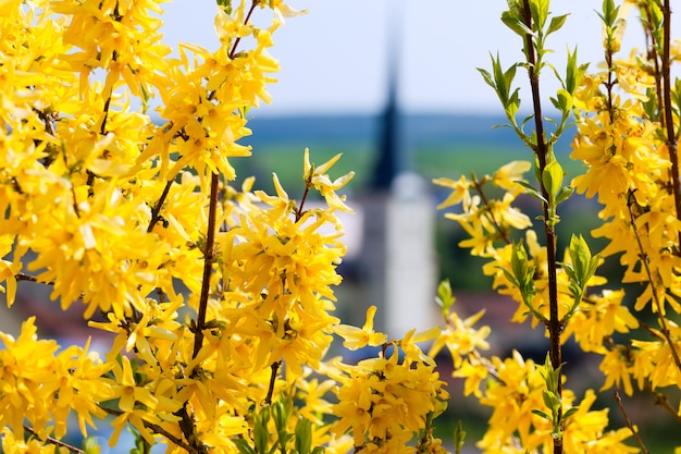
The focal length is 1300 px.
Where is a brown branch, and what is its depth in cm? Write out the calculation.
Pixel: (208, 260)
Opposite edges: (195, 356), (217, 173)
Span in pixels = √((217 − 195)² + (356 − 173)²) = 184 px
True span ≈ 11.9 cm
Distance = focal length × true span ÷ span in pixels = 1300 × 11.9 ÷ 184 = 84.1 cm
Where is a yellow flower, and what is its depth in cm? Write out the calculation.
Pixel: (361, 333)
Opposite edges: (335, 333), (386, 335)
Span in pixels = √((386 − 335)² + (335 − 333)²) = 51 px
True span ≈ 3.3 cm
Distance = focal length × true span ÷ span in pixels = 1300 × 3.3 ÷ 51 = 84.1 cm
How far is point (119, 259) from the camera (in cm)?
81.8
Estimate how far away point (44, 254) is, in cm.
81.6
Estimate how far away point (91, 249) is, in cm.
81.6
